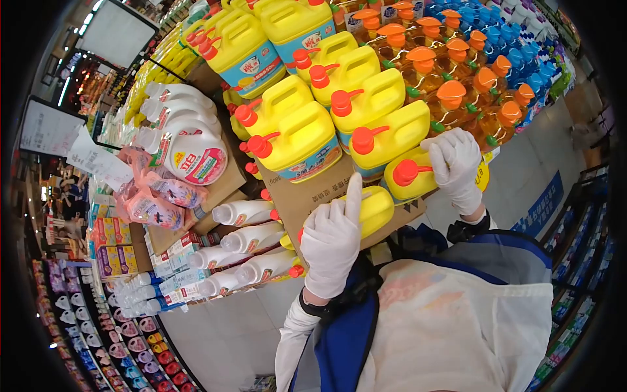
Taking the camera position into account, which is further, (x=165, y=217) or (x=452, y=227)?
(x=165, y=217)

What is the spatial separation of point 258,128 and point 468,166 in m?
0.36

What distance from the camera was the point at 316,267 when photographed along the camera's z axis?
245 millimetres

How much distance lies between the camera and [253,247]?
53.8 centimetres

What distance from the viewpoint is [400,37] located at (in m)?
0.27

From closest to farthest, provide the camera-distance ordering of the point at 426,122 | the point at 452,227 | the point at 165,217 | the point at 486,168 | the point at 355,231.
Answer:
the point at 355,231
the point at 426,122
the point at 452,227
the point at 486,168
the point at 165,217

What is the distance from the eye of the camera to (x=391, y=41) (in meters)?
0.28

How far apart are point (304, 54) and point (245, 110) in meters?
0.16

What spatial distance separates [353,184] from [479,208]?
0.820ft

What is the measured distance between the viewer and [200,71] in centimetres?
59.7

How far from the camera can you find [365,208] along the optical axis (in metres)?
0.24

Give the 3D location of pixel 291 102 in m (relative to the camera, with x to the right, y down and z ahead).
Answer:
(-0.050, -0.169, 0.345)

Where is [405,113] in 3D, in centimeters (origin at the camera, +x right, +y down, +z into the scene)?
(12.9, -11.6, 25.7)

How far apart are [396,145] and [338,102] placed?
0.11 m

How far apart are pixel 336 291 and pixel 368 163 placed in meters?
0.20

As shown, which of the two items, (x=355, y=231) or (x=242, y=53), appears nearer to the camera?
(x=355, y=231)

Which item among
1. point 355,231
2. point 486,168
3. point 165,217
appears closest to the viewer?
point 355,231

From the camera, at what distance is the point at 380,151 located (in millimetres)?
291

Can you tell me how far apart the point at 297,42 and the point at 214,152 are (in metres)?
0.37

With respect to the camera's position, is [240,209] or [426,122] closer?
[426,122]

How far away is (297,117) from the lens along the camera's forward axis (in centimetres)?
29.4

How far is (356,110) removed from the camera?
1.022 feet

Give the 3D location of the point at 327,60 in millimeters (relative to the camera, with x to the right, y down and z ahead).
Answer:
(19, -273, 350)
